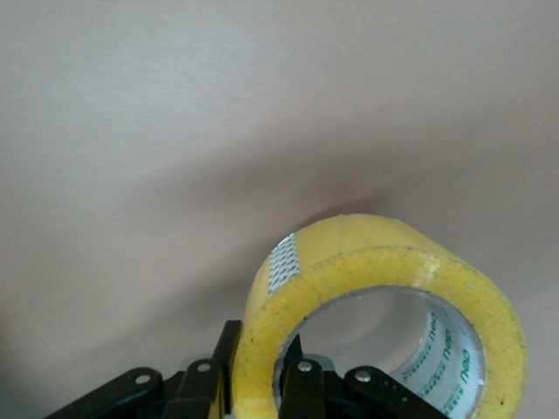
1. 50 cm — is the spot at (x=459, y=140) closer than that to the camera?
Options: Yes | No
Yes
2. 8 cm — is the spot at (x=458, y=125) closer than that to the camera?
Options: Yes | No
No
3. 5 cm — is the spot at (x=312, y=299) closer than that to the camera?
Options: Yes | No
No
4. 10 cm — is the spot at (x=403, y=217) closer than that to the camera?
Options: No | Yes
No
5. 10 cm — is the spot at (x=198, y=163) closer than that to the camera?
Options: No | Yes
No
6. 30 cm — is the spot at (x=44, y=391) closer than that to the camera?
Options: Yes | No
Yes
